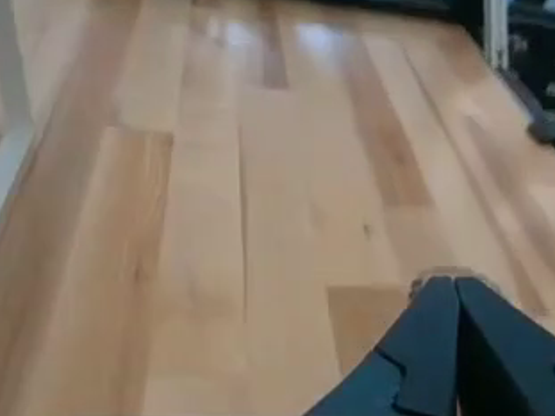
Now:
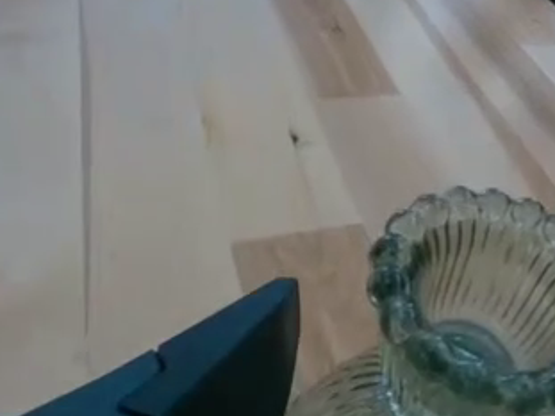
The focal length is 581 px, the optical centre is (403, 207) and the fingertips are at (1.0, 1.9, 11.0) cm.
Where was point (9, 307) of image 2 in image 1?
[204, 302]
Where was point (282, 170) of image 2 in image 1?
[358, 248]
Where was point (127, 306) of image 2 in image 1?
[266, 311]
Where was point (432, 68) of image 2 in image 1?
[461, 193]
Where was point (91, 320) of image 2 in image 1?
[247, 315]
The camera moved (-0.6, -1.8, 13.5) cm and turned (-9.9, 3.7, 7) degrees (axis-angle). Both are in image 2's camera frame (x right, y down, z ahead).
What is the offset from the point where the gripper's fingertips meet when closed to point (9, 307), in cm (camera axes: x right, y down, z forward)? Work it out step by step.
Match in image 1: (204, 302)
Lens distortion: small
Corrected for the turn = (204, 302) rotated by (9.9, -3.7, -7) degrees = (172, 228)
Disparity in x = 172 - 9 = 163 px
Pixels from centre = 172 - 403 = -231 px
Depth = (focal length · move right - pixels from centre · move ahead) / disparity = (581 · (-0.6) - (-231) · 13.5) / 163 = (-348.6 - (-3118.5)) / 163 = 2769.9 / 163 = 17.0 cm
Right of the camera ≈ -11.7 cm
Down from the camera ≈ 3.0 cm
Offset = (right, down, depth) - fingertips = (-11.7, 3.0, 17.0) - (1.0, 1.9, 11.0) = (-12.7, 1.1, 6.0) cm
If I closed now, would that point be between the fingertips? no
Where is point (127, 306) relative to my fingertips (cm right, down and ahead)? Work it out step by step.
Match in image 1: (266, 311)
Lens distortion: small
Corrected for the turn = (266, 311) rotated by (9.9, -3.7, -7) degrees = (236, 229)
Disparity in x = 236 - 127 = 109 px
Pixels from centre = 236 - 403 = -167 px
Depth = (focal length · move right - pixels from centre · move ahead) / disparity = (581 · (-0.6) - (-167) · 13.5) / 109 = (-348.6 - (-2254.5)) / 109 = 1905.9 / 109 = 17.5 cm
Right of the camera = (x - centre x) · depth / focal length = (127 - 403) · 17.5 / 581 = -8.3 cm
Down from the camera = (y - centre y) · depth / focal length = (306 - 207) · 17.5 / 581 = 3.0 cm
Offset = (right, down, depth) - fingertips = (-8.3, 3.0, 17.5) - (1.0, 1.9, 11.0) = (-9.3, 1.1, 6.5) cm
If I closed now, would that point be between the fingertips? no
